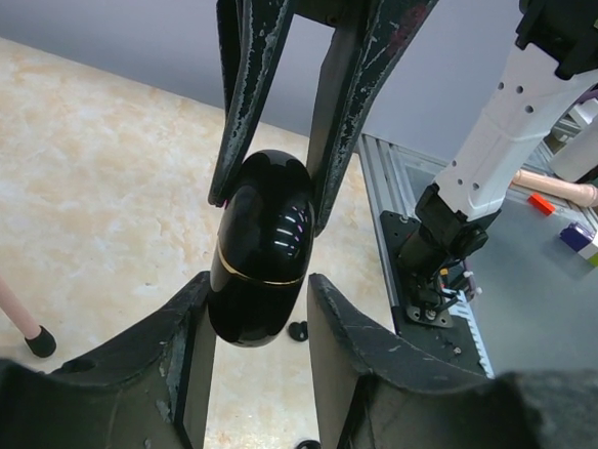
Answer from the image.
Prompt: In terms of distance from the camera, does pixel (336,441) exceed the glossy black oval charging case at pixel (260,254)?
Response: no

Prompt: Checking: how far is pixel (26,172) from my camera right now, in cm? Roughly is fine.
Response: 48 cm

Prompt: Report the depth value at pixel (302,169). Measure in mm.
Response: 121 mm

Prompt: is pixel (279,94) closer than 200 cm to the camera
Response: yes

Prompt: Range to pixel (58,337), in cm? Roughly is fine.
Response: 38 cm

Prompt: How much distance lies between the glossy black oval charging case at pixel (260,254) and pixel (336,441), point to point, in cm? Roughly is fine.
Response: 4 cm

